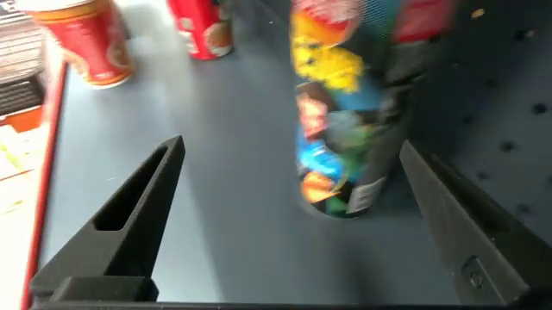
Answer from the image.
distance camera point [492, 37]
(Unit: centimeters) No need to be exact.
Its depth is about 14 centimeters.
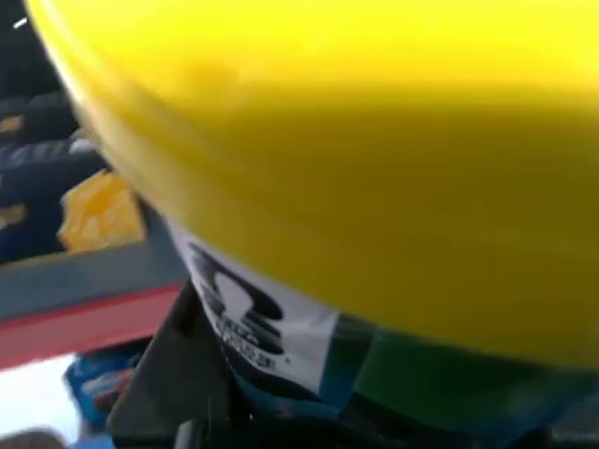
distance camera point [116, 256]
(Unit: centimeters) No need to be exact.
Its depth is about 44 centimeters.
